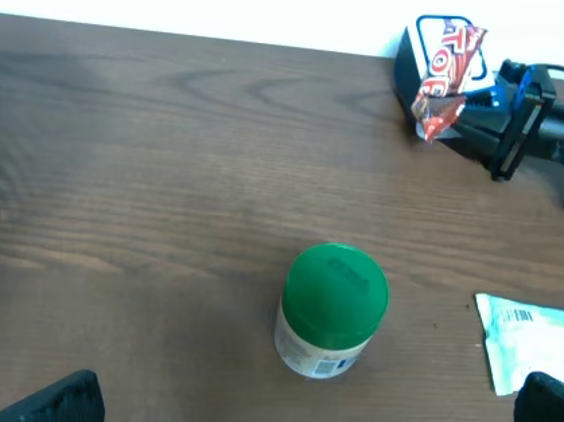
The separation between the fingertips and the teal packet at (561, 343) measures 0.31m.
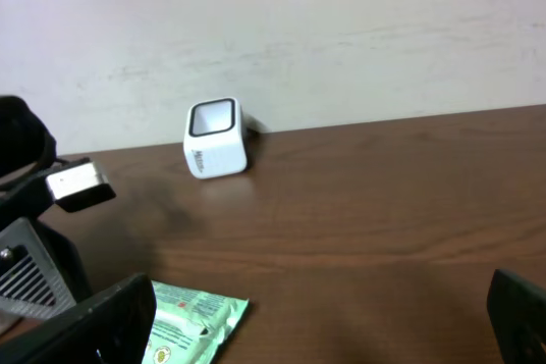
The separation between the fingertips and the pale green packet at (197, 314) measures 0.20m.
